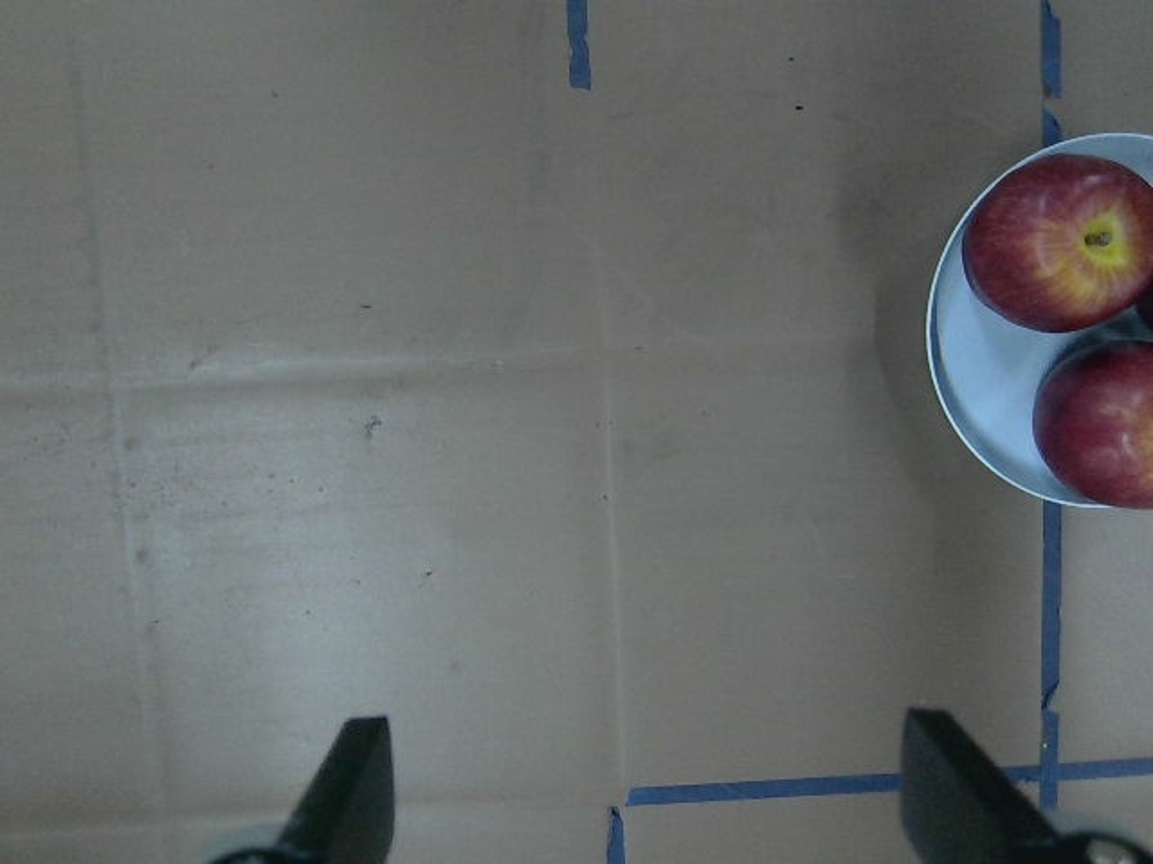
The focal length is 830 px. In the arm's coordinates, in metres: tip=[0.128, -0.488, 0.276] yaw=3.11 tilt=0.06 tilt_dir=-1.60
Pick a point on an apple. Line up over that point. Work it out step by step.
Apple: pixel (1058, 238)
Where the gripper would land: (606, 526)
Error right in the image: about 0.191 m
Error up in the image: about 0.130 m
Image right, in the arm's axes = (cos(yaw), sin(yaw)) = (cos(3.11), sin(3.11)) = (-1.000, 0.032)
Image up, in the arm's axes = (-sin(yaw), cos(yaw)) = (-0.032, -1.000)
Move = error right * image right + error up * image up = 0.191 * (-1.000, 0.032) + 0.130 * (-0.032, -1.000) = (-0.195, -0.124) m
New position = tip + move = (0.128, -0.488) + (-0.195, -0.124) = (-0.067, -0.612) m
Length of the move = sqrt((-0.195)^2 + (-0.124)^2) = 0.231 m
Lined up before moving (within 0.02 m)? 0.231 >= 0.02, so no
